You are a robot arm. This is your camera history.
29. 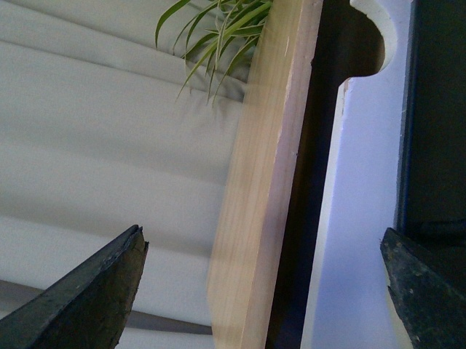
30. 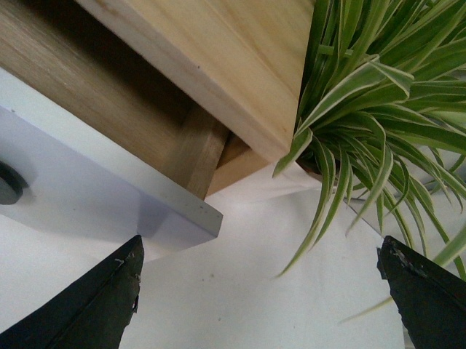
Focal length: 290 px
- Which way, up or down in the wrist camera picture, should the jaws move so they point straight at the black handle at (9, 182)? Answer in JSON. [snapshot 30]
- {"answer": "up"}
